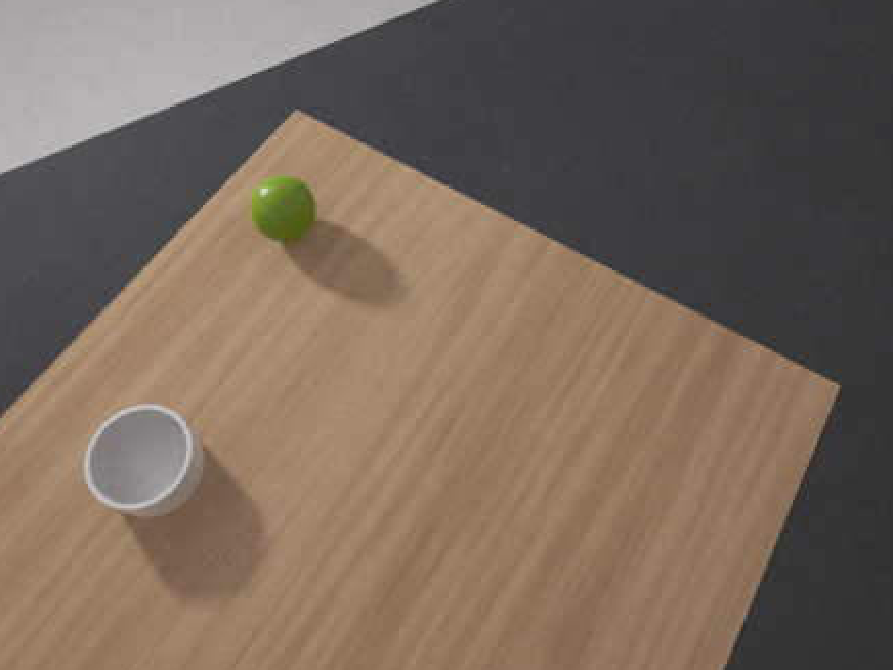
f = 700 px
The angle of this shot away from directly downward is 26 degrees.
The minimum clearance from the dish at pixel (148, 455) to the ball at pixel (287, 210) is 12.6 centimetres.
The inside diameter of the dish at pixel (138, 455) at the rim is 5.2 centimetres.
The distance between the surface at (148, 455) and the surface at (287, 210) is 16.6 centimetres.
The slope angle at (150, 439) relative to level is 0 degrees.
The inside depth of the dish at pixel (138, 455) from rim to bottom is 2.0 centimetres.
